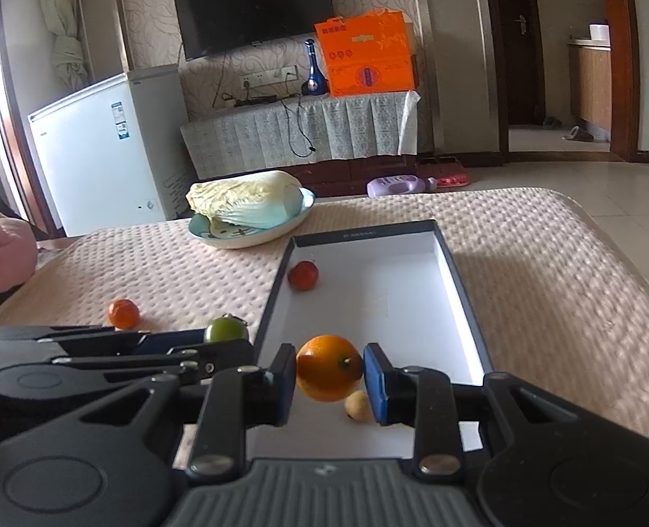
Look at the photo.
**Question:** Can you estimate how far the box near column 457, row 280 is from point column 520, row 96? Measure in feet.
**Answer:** Approx. 11.1 ft

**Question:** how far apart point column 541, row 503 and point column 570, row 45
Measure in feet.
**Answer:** Approx. 12.5 ft

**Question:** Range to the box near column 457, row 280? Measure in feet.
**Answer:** Approx. 1.1 ft

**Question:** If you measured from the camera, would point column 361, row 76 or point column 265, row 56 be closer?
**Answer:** Point column 361, row 76

